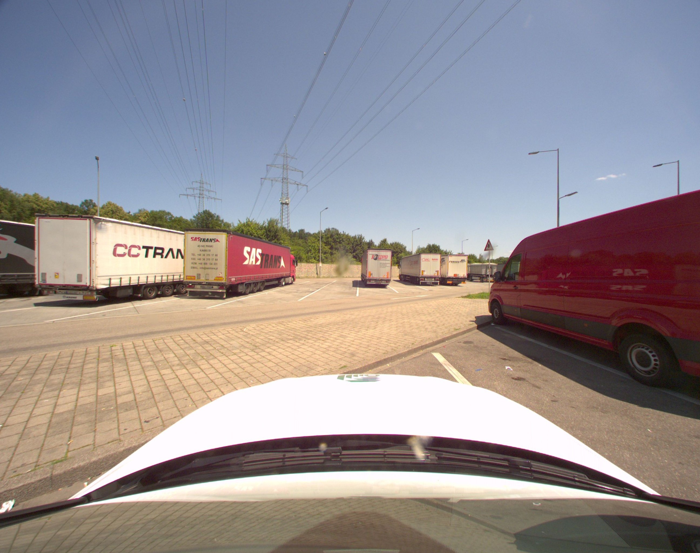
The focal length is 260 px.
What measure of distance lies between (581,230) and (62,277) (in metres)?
18.3

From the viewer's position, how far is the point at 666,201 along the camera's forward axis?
3442mm

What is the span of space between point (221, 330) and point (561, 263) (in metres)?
7.67

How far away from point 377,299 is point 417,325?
882cm

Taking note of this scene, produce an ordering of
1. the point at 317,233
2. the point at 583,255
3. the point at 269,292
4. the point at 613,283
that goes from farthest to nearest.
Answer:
the point at 317,233, the point at 269,292, the point at 583,255, the point at 613,283

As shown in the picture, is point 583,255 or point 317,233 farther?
point 317,233

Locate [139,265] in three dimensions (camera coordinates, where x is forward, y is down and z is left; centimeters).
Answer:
(1378, -51, 1131)

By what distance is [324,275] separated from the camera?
163 feet

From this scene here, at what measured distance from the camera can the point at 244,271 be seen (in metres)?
17.3

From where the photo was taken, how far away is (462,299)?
1446 centimetres

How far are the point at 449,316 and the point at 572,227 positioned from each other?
4.39 m

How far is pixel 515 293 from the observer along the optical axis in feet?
22.9

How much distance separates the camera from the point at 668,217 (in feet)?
11.1

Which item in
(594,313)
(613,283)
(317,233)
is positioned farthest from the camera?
(317,233)

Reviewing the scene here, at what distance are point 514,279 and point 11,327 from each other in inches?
592

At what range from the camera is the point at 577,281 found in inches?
189

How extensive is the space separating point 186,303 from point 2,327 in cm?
597

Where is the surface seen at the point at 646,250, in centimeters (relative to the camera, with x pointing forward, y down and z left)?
(361, -34, -403)

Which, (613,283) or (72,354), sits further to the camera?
(72,354)

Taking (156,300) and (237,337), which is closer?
(237,337)

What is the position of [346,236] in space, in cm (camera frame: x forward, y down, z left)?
(5977, -875, 204)

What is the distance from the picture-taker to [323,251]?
53279 millimetres

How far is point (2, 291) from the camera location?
1379 cm
